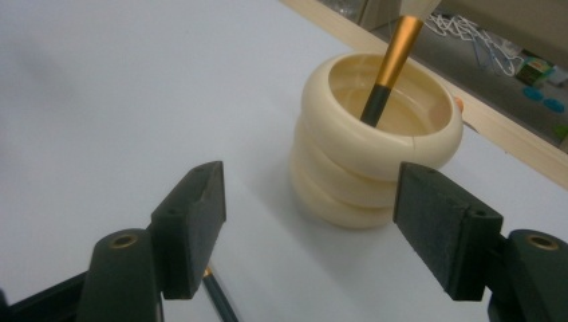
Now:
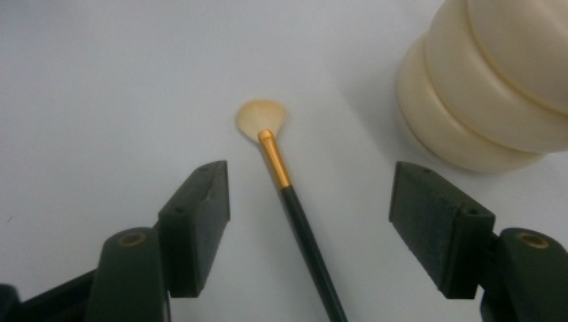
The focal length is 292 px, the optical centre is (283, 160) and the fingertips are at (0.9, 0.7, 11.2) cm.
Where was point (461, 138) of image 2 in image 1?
[337, 207]
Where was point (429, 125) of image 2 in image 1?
[313, 200]
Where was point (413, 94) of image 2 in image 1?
[298, 181]
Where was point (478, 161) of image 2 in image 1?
[357, 221]
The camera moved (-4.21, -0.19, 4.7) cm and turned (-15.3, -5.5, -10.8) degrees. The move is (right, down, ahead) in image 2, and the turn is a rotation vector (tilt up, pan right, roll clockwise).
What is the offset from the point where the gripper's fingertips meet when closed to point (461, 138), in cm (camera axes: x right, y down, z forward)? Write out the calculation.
In image 1: (337, 207)
Lens distortion: small
Without the rotation = (337, 207) rotated by (15.3, 5.5, 10.8) degrees = (363, 141)
Disparity in x = 363 - 461 = -98 px
Pixels from centre = 363 - 283 = 80 px
Depth = (focal length × move right - pixels from centre × move ahead) / disparity = (292 × (-4.21) - 80 × 4.7) / (-98) = (-1229.32 - 376) / (-98) = -1605.32 / (-98) = 16.4 cm
Right of the camera = (x - centre x) × depth / focal length = (461 - 283) × 16.4 / 292 = 10.0 cm
Down from the camera = (y - centre y) × depth / focal length = (138 - 160) × 16.4 / 292 = -1.2 cm
From the fingertips = (right, down, depth) - fingertips = (10.0, -1.2, 16.4) - (0.9, 0.7, 11.2) = (9.1, -1.9, 5.2) cm
Would closing now pinch that exact spot? no
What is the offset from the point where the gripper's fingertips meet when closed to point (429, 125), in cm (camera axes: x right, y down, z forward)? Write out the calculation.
In image 1: (313, 200)
Lens distortion: small
Without the rotation = (313, 200) rotated by (15.3, 5.5, 10.8) degrees = (341, 130)
Disparity in x = 341 - 429 = -88 px
Pixels from centre = 341 - 283 = 58 px
Depth = (focal length × move right - pixels from centre × move ahead) / disparity = (292 × (-4.21) - 58 × 4.7) / (-88) = (-1229.32 - 272.6) / (-88) = -1501.92 / (-88) = 17.1 cm
Right of the camera = (x - centre x) × depth / focal length = (429 - 283) × 17.1 / 292 = 8.6 cm
Down from the camera = (y - centre y) × depth / focal length = (125 - 160) × 17.1 / 292 = -2.0 cm
From the fingertips = (right, down, depth) - fingertips = (8.6, -2.0, 17.1) - (0.9, 0.7, 11.2) = (7.7, -2.7, 5.9) cm
Would closing now pinch that exact spot? no
